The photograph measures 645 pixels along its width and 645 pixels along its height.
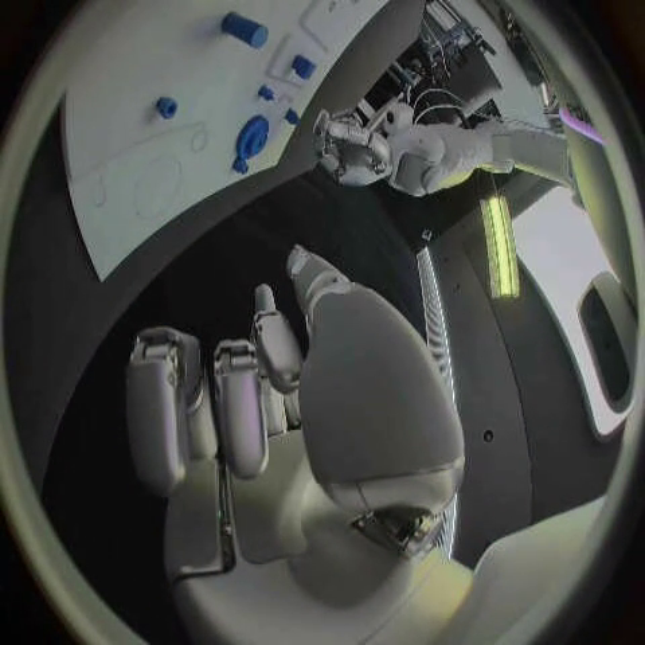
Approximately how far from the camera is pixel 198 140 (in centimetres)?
13.5

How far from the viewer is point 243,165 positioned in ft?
0.76

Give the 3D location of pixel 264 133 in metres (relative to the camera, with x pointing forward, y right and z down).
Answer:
(0.210, -0.080, -0.227)

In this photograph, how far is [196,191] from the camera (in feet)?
0.64

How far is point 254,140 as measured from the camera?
206mm

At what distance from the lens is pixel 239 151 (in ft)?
0.68

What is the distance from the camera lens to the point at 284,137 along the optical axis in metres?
0.30

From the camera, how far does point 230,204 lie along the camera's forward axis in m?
0.33

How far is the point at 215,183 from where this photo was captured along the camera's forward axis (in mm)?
223

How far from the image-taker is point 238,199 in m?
0.34

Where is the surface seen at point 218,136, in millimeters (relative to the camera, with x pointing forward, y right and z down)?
(158, -121, -182)

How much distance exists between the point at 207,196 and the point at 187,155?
10.7 cm

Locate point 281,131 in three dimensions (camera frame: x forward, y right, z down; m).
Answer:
(0.268, -0.068, -0.291)
